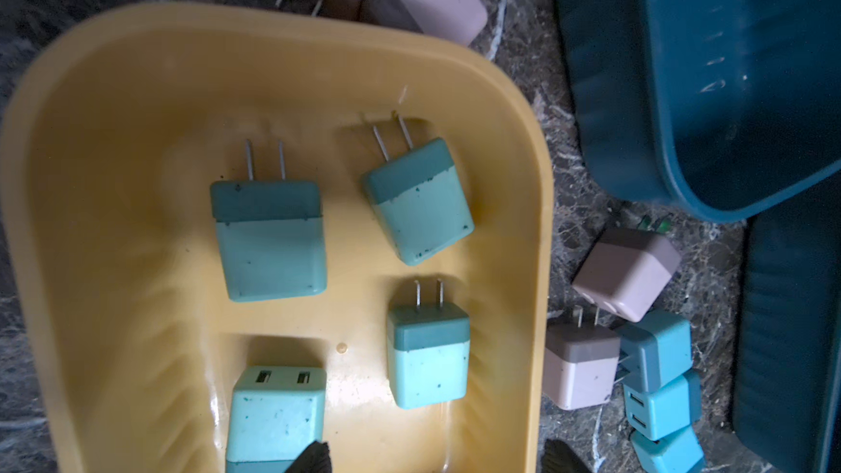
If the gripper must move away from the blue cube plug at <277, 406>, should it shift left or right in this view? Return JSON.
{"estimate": "right"}
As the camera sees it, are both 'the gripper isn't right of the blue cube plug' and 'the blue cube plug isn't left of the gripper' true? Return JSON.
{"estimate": "no"}
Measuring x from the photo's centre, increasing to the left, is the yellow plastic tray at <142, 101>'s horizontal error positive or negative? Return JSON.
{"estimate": "positive"}
